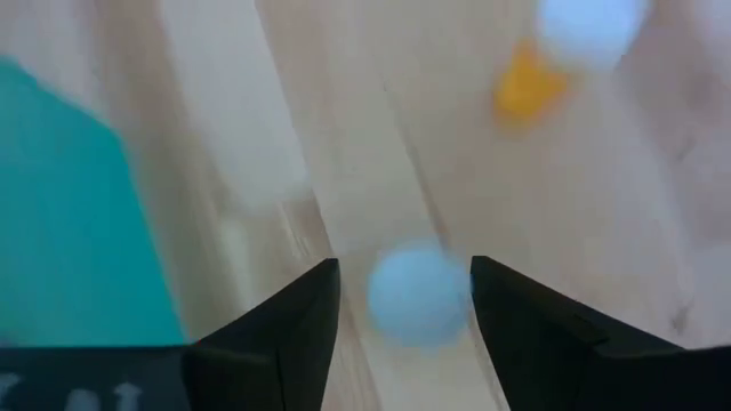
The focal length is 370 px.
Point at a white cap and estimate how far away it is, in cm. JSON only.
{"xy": [587, 29], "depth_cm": 9.6}
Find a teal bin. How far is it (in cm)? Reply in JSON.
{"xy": [85, 296], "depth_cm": 16.7}
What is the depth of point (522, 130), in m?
0.156
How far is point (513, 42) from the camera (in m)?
0.159
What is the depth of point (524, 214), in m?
0.154
